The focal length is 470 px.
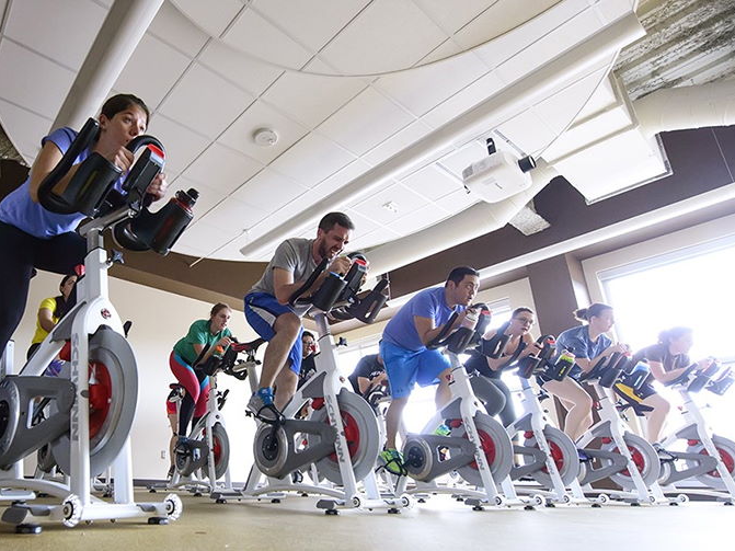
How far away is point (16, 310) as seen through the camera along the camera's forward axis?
60.4 inches

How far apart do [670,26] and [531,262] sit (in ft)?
10.3

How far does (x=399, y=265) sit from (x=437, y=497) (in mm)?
4039

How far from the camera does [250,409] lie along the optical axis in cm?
209

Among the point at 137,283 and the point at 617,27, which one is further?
the point at 137,283

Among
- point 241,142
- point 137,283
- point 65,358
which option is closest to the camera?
point 65,358

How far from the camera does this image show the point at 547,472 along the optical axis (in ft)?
10.9

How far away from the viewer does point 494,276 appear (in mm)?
7726

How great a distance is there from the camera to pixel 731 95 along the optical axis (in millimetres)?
4686

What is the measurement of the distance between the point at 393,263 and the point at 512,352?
381cm

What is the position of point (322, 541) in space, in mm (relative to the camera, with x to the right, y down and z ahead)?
(-93, 549, 975)

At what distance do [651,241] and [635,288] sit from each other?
0.68m

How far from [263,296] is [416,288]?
628cm

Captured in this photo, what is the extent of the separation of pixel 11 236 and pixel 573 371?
3.90 meters

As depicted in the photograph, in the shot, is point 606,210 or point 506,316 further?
point 506,316

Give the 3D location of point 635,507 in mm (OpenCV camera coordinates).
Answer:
(1599, 1387, 2902)

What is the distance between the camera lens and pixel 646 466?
12.1 ft

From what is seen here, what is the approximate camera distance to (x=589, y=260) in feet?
23.6

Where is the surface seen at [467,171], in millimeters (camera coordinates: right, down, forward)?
(980, -1028, 4729)

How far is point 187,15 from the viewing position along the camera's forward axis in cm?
307

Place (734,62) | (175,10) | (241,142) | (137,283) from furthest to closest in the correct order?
(137,283) > (734,62) > (241,142) > (175,10)

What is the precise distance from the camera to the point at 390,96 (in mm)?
4039

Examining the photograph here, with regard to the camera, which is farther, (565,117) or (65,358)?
(565,117)
